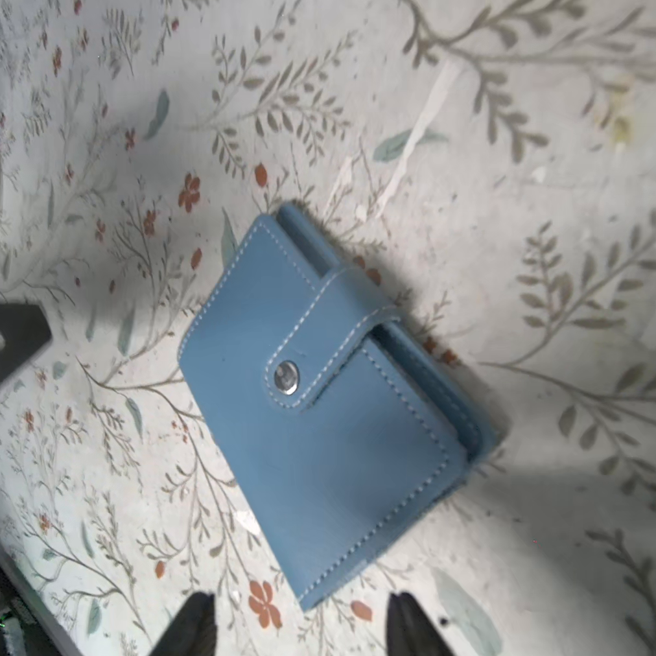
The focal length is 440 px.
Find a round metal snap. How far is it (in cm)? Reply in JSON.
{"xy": [287, 372], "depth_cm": 13.2}
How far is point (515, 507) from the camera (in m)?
0.109
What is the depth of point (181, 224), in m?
0.203
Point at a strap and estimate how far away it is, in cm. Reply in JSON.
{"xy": [347, 307], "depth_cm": 12.0}
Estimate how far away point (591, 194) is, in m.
0.097
